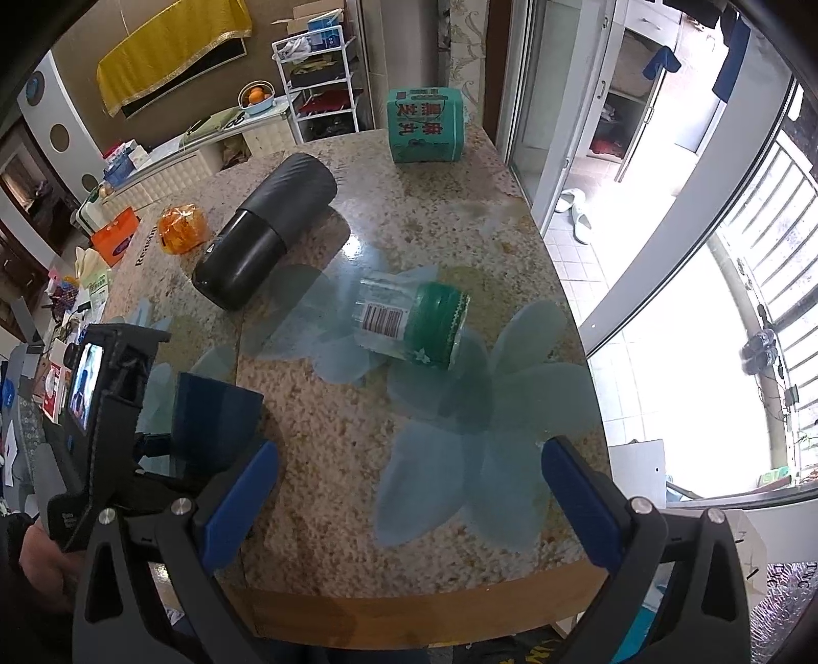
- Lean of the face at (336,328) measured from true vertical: 90 deg
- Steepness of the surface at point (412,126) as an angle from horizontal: 63 deg
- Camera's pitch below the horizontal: 64 deg
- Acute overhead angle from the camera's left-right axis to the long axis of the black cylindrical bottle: 60 deg
